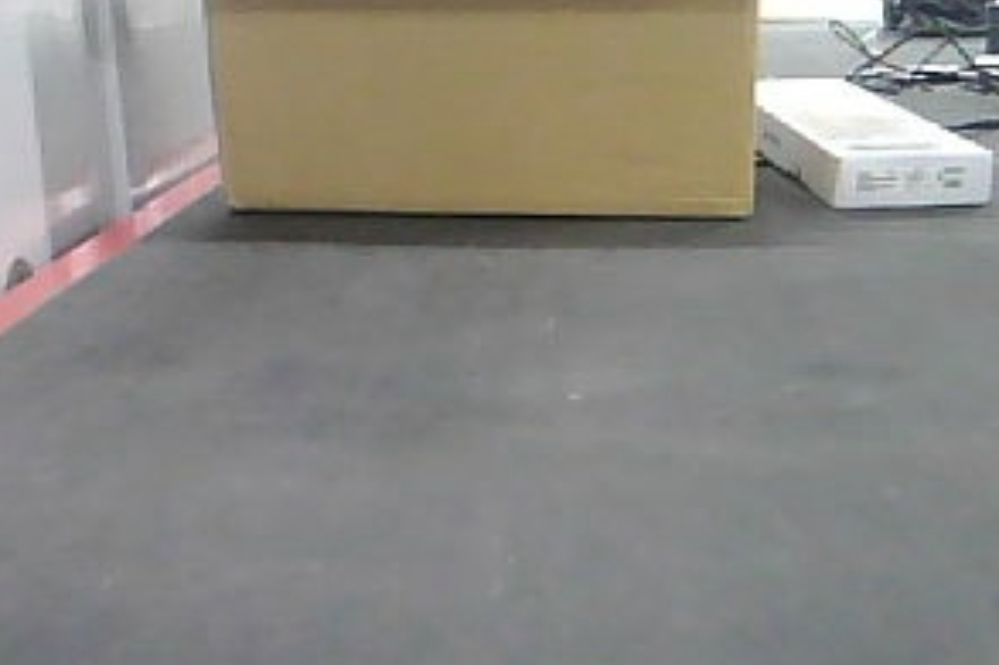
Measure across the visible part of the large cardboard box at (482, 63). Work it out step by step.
Physical span ~ 44.3 cm
Endpoints: (213, 63), (755, 63)
Span in the image = 755 - 213 = 542 px
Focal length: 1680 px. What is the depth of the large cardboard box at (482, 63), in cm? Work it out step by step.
Depth = focal length * physical span / span in the image = 1680 * 44.3 / 542 = 137.3 cm
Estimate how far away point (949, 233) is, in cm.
134.8
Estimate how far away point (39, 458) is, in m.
0.823
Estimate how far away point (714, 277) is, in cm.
119.6
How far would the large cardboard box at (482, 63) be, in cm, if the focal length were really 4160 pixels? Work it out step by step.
Depth = focal length * physical span / span in the image = 4160 * 44.3 / 542 = 340.0 cm
